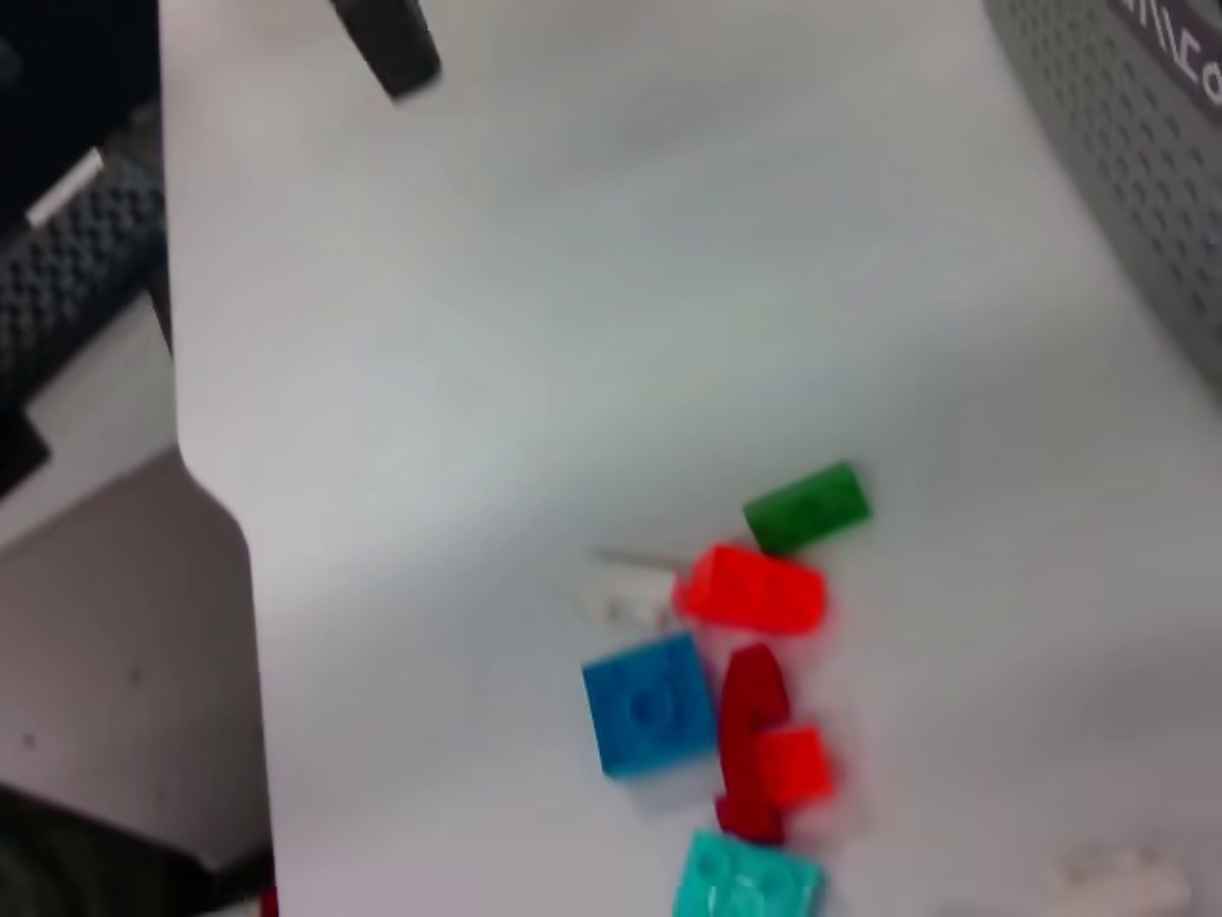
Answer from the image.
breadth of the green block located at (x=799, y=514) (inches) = 0.7
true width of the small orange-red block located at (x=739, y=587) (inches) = 0.8
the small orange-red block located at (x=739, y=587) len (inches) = 1.4
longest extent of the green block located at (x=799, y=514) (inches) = 1.2
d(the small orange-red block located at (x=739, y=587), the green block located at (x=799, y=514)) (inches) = 1.1
